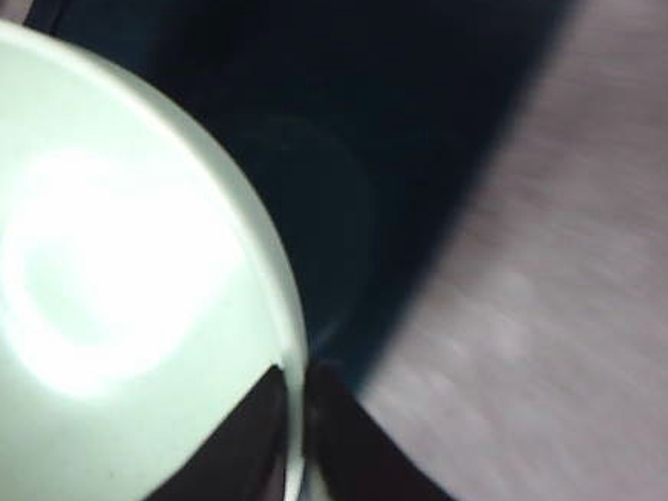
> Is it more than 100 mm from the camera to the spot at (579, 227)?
Yes
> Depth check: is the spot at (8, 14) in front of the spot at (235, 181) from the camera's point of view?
No
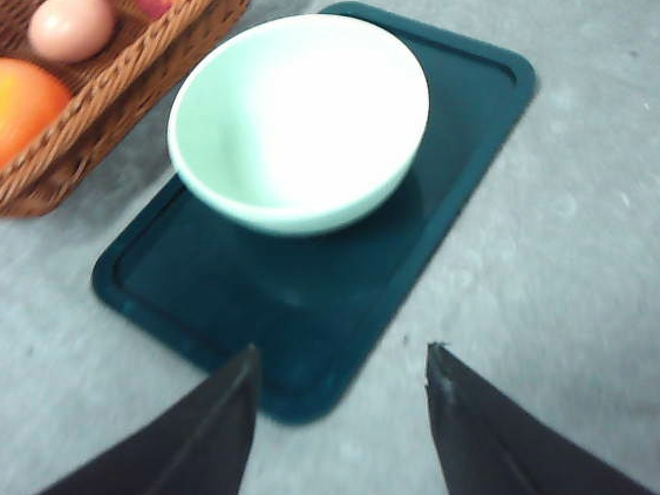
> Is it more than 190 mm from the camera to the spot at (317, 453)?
Yes
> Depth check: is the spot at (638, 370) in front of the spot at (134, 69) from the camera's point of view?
Yes
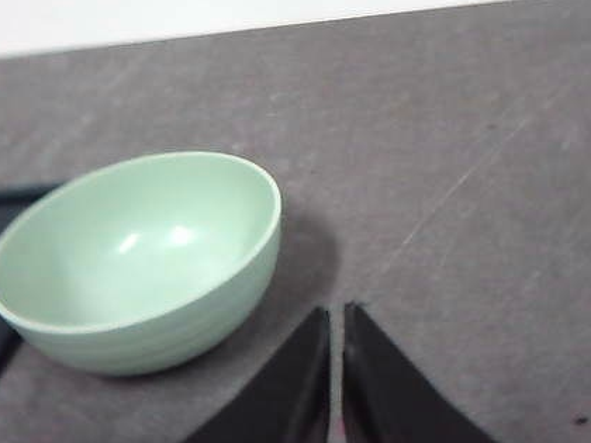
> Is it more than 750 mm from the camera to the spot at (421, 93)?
No
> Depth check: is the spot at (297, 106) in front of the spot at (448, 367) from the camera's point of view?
No
